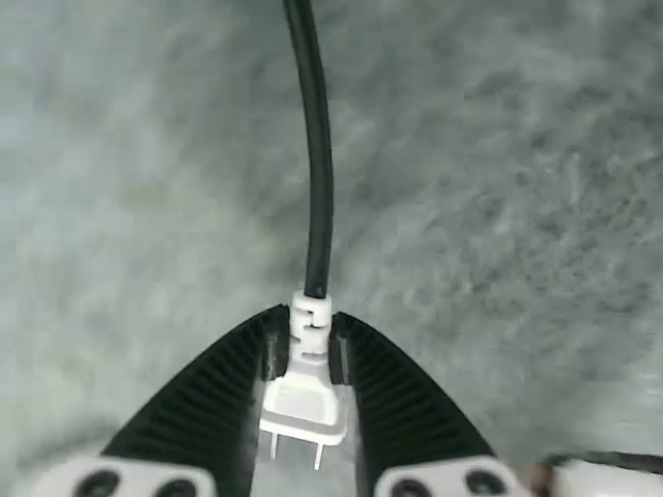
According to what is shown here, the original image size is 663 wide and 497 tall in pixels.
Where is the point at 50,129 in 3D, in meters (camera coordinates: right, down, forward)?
(-0.071, -0.029, 0.114)

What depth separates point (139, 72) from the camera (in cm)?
11.0

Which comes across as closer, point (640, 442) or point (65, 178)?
point (65, 178)

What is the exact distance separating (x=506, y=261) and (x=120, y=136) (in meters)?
0.117

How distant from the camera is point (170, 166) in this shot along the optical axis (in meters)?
0.122

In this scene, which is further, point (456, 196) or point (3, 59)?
point (456, 196)

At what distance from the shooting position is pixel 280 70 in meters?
0.113

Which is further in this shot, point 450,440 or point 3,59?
point 3,59

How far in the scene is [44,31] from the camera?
0.338 feet

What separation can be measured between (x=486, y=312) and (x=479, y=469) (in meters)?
0.090

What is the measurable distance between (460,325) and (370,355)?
6.4 cm

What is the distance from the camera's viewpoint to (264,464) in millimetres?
192

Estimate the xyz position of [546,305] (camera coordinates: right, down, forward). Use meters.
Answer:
(0.071, 0.020, 0.162)

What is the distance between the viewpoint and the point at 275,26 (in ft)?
0.354

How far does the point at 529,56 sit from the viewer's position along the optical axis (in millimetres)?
118

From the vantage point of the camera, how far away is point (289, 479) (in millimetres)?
199

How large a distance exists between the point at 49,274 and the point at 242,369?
0.073m
